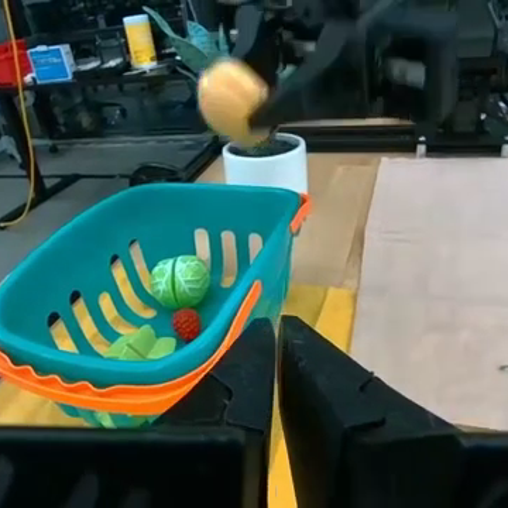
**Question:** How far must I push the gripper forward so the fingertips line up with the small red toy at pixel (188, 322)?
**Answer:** For the fingertips to be even with the small red toy at pixel (188, 322), the arm must advance 8.7 in.

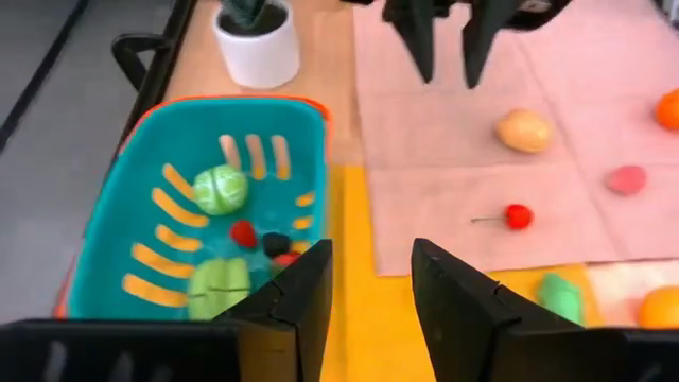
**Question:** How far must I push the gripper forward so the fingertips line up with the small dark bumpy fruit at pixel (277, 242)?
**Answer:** For the fingertips to be even with the small dark bumpy fruit at pixel (277, 242), the arm must advance 7.4 in.

